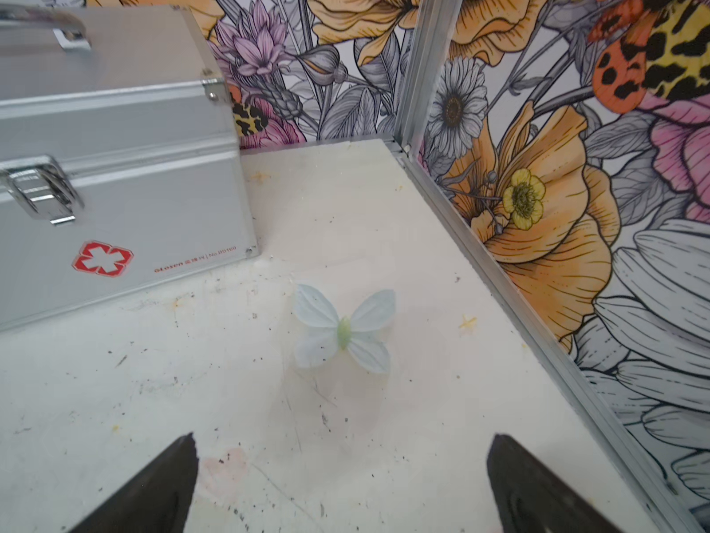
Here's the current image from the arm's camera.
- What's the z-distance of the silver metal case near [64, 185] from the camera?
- ~0.187m
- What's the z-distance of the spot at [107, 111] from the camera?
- ~0.177m
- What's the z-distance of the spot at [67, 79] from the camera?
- ~0.174m
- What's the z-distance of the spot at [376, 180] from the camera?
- ~0.419m
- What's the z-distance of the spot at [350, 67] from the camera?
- ~0.440m
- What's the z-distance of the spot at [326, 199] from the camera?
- ~0.385m
